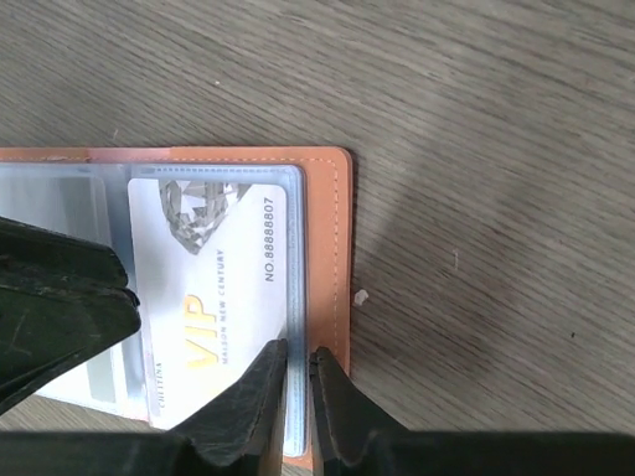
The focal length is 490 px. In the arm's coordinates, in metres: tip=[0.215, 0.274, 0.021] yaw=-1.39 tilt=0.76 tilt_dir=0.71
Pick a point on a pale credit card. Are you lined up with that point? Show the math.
Pale credit card: at (208, 238)
Going straight down, the gripper lands at: (296, 355)
Offset right in the image ≈ -0.027 m
Offset up in the image ≈ 0.035 m
Image right, in the arm's axes = (cos(yaw), sin(yaw)) = (cos(-1.39), sin(-1.39)) = (0.180, -0.984)
Image up, in the arm's axes = (-sin(yaw), cos(yaw)) = (0.984, 0.180)
Move = offset right × image right + offset up × image up = -0.027 × (0.180, -0.984) + 0.035 × (0.984, 0.180) = (0.030, 0.033) m
New position = tip + move = (0.215, 0.274) + (0.030, 0.033) = (0.245, 0.307) m
Length of the move = √(0.030² + 0.033²) = 0.045 m
Lined up (within 0.02 m)? 0.045 ≥ 0.02, so no
